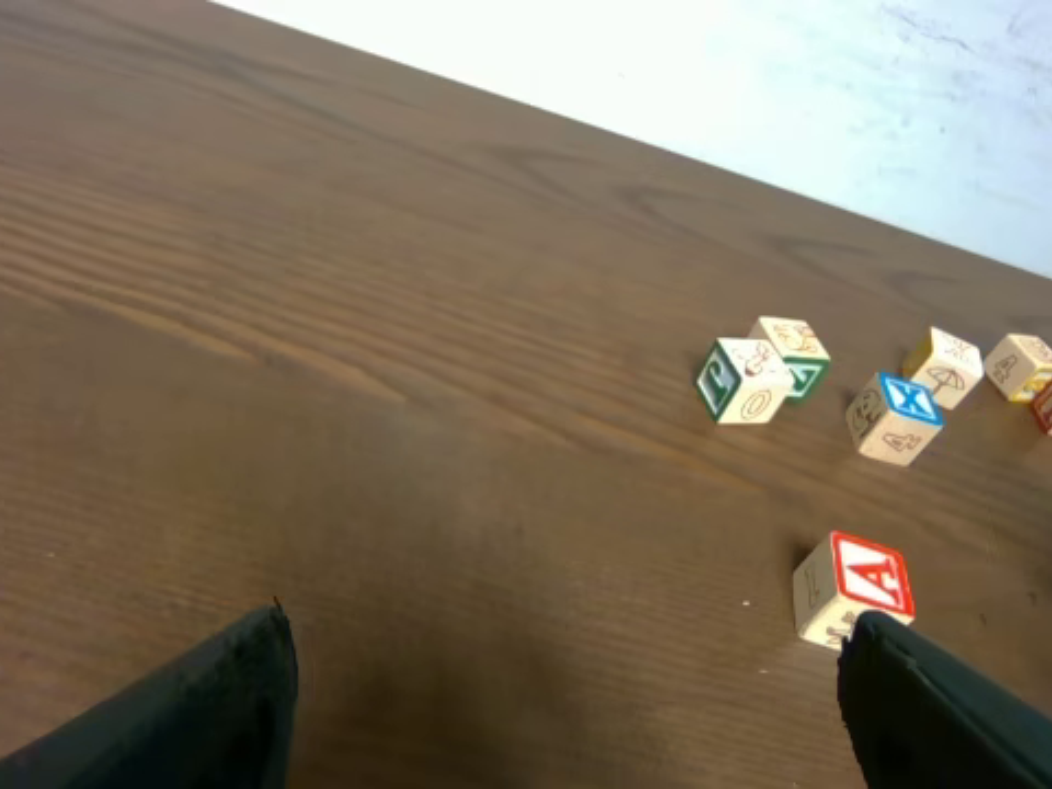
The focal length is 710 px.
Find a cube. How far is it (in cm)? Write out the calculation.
Pixel: (943, 364)
Endpoints: (921, 346), (972, 388)
Size in pixels = √((972 − 921)² + (388 − 346)²) = 66 px
Physical size ≈ 3.6 cm
Depth = focal length × physical size / size in pixels = 710 × 3.6 / 66 = 38.7 cm
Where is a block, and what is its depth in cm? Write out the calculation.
Pixel: (851, 577)
Endpoints: (794, 599), (906, 575)
Size in pixels = √((906 − 794)² + (599 − 575)²) = 115 px
Physical size ≈ 4.0 cm
Depth = focal length × physical size / size in pixels = 710 × 4.0 / 115 = 24.7 cm
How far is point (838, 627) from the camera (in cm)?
25.4
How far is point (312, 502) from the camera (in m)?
0.242
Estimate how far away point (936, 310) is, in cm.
49.9
